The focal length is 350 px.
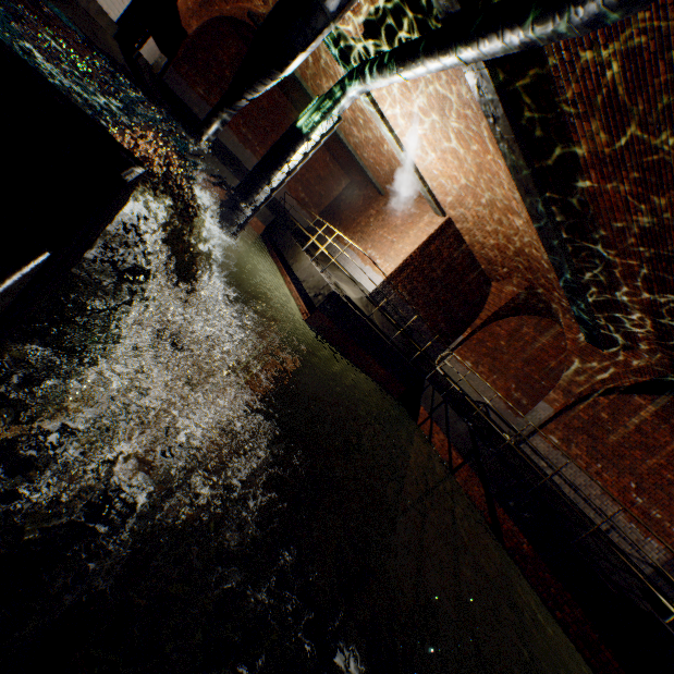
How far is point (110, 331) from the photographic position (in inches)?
361

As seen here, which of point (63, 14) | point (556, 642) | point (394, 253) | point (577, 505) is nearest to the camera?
point (63, 14)

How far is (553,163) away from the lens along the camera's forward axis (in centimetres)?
627

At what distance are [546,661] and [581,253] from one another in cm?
820

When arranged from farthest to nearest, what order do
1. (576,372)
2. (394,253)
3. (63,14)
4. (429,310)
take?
(429,310)
(394,253)
(576,372)
(63,14)

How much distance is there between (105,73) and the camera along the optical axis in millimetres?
3908

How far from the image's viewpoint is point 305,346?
400 inches

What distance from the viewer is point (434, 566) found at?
29.0 ft

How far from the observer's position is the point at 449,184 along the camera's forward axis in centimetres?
1062

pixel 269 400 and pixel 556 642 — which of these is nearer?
pixel 556 642

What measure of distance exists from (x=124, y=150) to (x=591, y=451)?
1249 centimetres

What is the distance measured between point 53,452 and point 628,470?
509 inches

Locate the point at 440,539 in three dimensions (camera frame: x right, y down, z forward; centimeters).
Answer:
(268, 527, 911)

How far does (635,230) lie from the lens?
626 centimetres

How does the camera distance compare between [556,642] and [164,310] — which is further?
[164,310]

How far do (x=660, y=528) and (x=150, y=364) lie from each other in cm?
1343

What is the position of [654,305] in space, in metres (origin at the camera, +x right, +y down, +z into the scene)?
(6.73, -0.67, 7.47)

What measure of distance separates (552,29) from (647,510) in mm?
10368

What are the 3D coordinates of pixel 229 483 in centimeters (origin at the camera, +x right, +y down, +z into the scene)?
(-267, 363, 859)

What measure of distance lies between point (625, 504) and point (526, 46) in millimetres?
10342

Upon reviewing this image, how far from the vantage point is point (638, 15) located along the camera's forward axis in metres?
3.87

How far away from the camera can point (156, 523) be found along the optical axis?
666 centimetres

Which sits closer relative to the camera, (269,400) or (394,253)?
(269,400)
